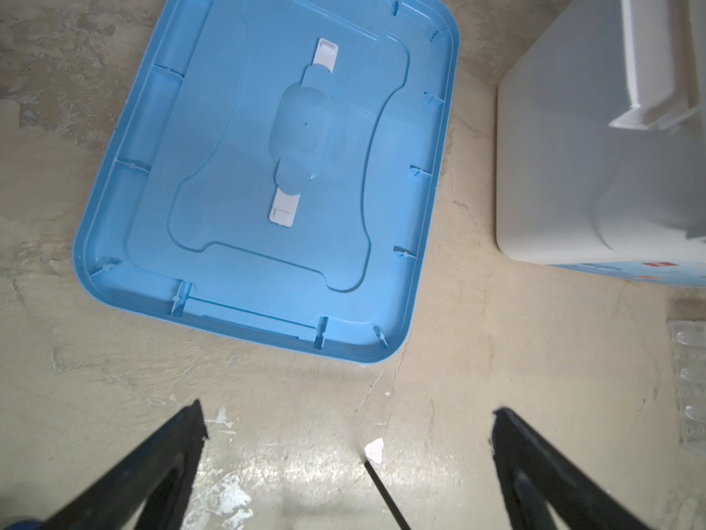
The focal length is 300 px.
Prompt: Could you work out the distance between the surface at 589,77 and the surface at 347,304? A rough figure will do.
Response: about 23 centimeters

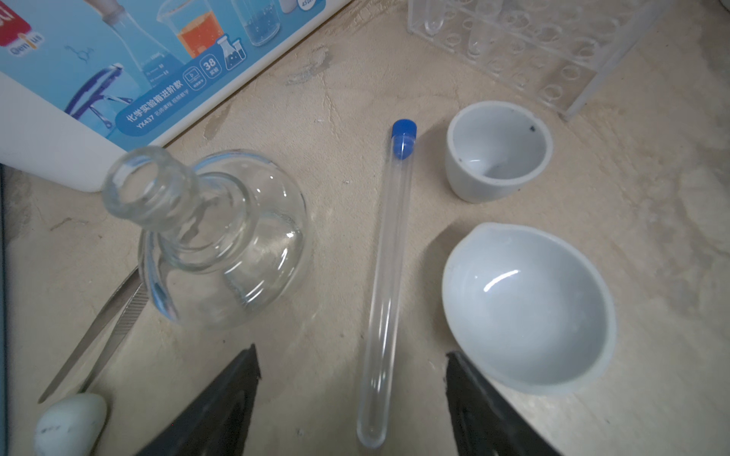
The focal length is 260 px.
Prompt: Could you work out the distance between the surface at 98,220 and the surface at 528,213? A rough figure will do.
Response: about 29 centimeters

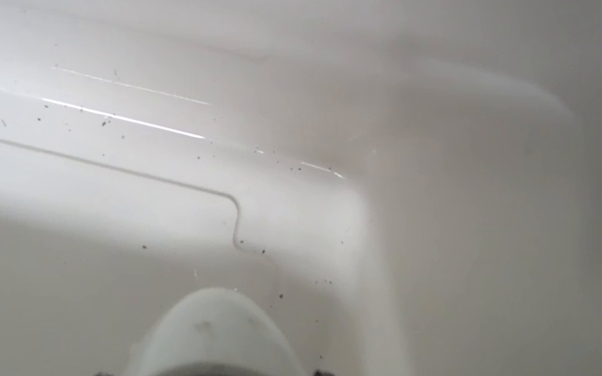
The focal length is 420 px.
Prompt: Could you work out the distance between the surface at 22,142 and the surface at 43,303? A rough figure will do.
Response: about 6 centimeters

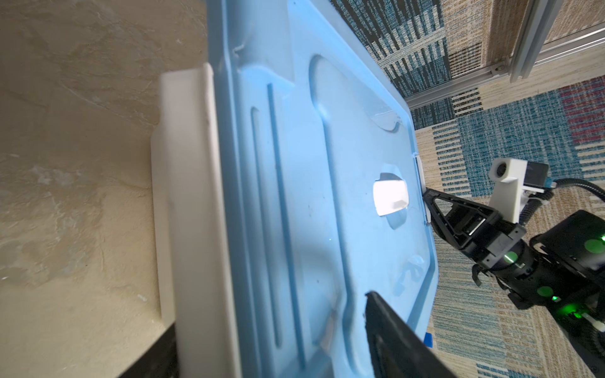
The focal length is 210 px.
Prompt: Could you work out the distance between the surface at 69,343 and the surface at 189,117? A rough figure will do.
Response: about 20 centimeters

